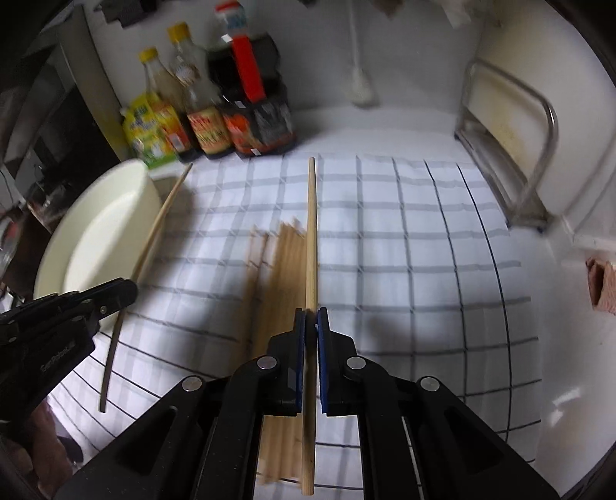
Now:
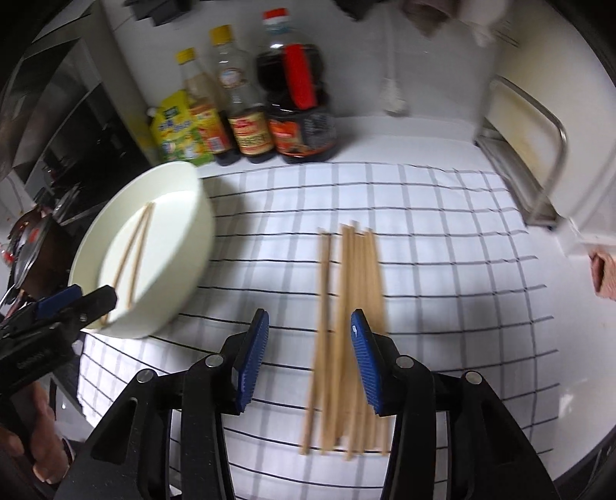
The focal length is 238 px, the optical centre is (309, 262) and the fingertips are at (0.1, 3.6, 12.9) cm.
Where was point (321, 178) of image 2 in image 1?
[269, 173]
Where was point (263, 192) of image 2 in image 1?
[211, 190]
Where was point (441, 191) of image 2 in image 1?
[403, 185]
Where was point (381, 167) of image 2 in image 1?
[336, 159]
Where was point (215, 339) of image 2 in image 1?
[148, 340]
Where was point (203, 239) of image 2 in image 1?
[142, 238]
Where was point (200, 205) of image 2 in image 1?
[139, 204]
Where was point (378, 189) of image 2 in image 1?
[329, 184]
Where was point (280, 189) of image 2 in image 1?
[228, 186]
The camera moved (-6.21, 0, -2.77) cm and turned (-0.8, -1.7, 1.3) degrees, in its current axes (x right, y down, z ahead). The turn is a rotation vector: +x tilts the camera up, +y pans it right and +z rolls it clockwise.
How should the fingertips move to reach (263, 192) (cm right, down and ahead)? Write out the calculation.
Match in image 1: (211, 190)
Lens distortion: too large to triangulate
Depth ≈ 32.9 cm
Right of the camera ≈ -6.7 cm
Down from the camera ≈ -10.1 cm
Offset = (right, down, depth) - fingertips = (-6.7, -10.1, 32.9) - (0.1, 3.6, 12.9) = (-6.8, -13.7, 20.0) cm
Between the fingers? no
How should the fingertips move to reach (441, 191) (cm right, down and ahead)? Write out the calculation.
Match in image 1: (403, 185)
Lens distortion: too large to triangulate
Depth ≈ 27.3 cm
Right of the camera ≈ 17.6 cm
Down from the camera ≈ -9.5 cm
Offset = (right, down, depth) - fingertips = (17.6, -9.5, 27.3) - (0.1, 3.6, 12.9) = (17.5, -13.1, 14.4) cm
Between the fingers? no
